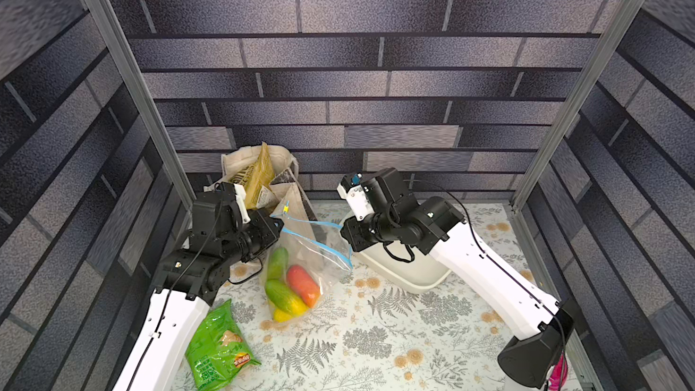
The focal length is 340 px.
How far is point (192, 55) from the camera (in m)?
0.877
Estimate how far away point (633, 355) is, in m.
0.782
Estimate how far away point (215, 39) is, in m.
0.853
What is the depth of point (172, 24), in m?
0.821
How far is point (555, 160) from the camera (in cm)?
108.1
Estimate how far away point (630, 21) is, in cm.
79.3
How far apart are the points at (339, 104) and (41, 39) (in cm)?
66.0
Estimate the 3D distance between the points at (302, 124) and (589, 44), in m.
0.777
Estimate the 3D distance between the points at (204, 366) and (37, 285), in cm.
36.8
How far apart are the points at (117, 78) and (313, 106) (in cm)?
50.6
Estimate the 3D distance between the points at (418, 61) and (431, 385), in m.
0.832
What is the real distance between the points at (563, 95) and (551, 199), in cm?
30.8
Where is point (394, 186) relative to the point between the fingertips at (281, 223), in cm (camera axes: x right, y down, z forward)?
21.1, -5.5, -16.3
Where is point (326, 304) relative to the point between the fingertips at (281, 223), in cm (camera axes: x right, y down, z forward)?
8.7, 22.4, 26.2
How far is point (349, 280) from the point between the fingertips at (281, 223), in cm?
38.2
